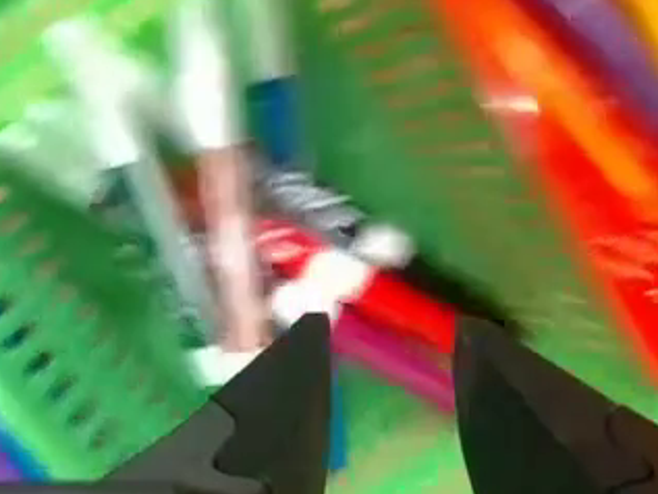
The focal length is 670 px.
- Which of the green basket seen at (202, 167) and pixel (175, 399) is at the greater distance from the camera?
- Pixel (175, 399)
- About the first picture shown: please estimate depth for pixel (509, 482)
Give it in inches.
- 3.2 in
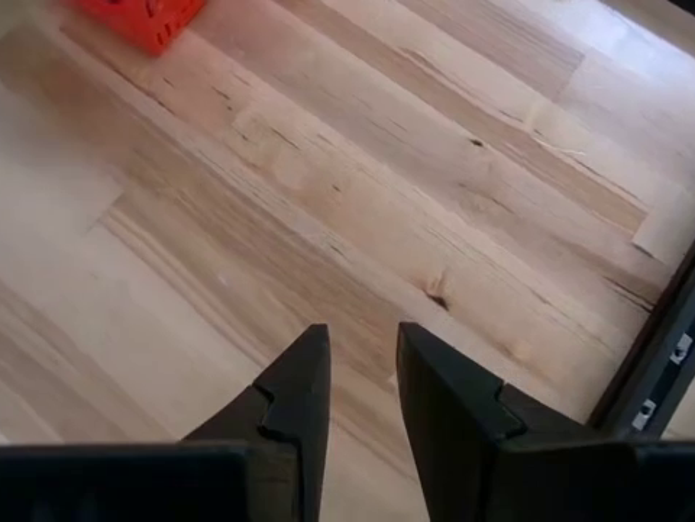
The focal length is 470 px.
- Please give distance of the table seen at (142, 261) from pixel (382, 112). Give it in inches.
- 6.0 in
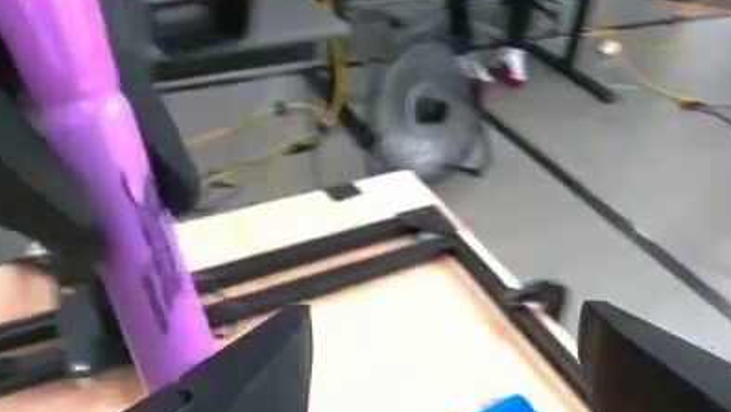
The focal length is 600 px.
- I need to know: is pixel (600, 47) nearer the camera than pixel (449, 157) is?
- No
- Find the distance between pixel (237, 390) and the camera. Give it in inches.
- 2.9 in
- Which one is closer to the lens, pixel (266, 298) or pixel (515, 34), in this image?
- Pixel (266, 298)
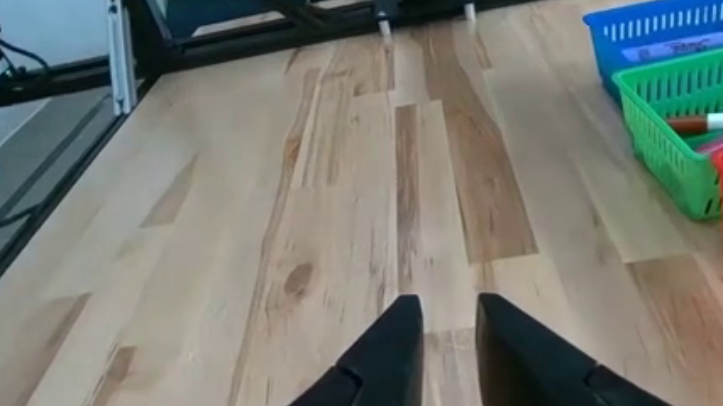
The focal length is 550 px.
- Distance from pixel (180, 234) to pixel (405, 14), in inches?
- 15.7 in
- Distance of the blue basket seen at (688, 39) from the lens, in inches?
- 17.6 in
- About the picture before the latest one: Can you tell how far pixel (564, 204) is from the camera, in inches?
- 91.1 in
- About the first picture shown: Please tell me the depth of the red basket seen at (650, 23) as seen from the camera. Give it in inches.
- 6.5 in
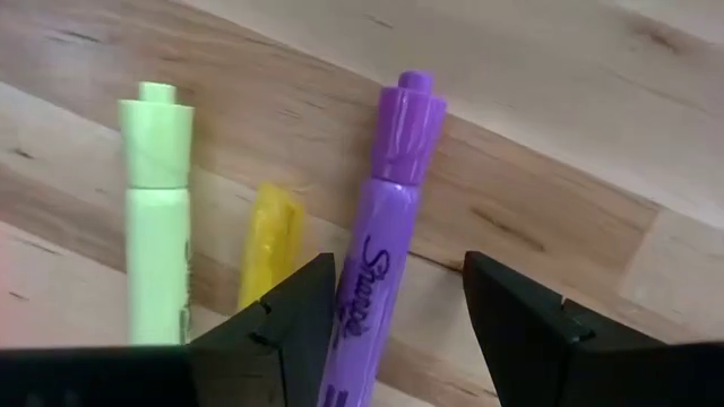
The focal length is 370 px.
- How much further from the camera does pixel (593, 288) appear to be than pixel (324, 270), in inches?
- 0.9 in
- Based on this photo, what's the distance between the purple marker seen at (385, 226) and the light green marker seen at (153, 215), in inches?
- 2.7 in
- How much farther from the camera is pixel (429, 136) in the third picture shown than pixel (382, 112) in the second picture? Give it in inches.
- 77.8 in
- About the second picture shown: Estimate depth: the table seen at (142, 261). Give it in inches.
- 9.3 in
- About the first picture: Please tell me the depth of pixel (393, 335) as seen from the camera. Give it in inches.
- 6.4 in
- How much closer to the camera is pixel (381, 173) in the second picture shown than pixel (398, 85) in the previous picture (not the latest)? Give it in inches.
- 12.2 in
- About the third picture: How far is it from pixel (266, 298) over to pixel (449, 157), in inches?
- 69.5 in
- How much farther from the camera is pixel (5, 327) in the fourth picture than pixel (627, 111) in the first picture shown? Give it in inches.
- 8.7 in
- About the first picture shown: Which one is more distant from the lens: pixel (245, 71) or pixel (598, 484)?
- Pixel (245, 71)
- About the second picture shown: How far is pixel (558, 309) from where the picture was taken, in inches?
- 9.6 in
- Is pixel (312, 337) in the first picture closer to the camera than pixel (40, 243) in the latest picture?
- Yes
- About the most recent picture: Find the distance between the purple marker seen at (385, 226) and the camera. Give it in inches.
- 3.9 in
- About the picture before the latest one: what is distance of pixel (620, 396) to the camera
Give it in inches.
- 2.5 in
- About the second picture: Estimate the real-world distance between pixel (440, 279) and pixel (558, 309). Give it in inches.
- 2.4 in
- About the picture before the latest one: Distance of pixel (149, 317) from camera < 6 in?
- No
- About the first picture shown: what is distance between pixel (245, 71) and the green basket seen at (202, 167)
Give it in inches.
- 1.0 in
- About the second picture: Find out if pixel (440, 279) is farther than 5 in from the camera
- Yes
